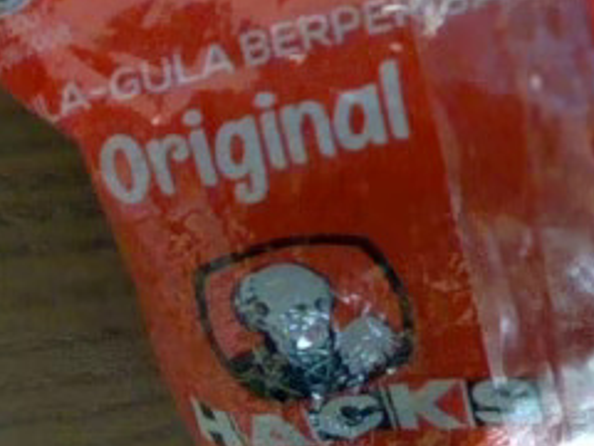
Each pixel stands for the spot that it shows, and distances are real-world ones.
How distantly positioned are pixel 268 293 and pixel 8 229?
3.0cm

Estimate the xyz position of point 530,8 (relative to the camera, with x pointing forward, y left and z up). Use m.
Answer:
(0.073, -0.021, 0.019)

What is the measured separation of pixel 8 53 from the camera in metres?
0.08

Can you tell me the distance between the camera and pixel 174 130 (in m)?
0.08

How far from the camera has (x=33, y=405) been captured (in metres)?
0.09

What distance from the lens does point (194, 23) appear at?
7.3 cm

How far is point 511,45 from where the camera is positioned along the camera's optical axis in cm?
7.3

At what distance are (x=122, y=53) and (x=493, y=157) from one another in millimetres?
35

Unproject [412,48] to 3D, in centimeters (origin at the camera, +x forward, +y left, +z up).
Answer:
(7.2, -1.0, 1.5)

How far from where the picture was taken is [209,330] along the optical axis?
8.1 centimetres

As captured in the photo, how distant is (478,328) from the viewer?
0.08 m

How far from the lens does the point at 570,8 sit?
0.238 ft

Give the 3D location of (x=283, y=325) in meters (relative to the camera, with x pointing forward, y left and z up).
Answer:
(0.080, 0.001, -0.010)

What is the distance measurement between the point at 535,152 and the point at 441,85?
11 millimetres

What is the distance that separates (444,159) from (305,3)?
0.061 ft

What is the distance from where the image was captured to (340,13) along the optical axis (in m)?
0.07

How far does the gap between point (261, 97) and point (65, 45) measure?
18 mm
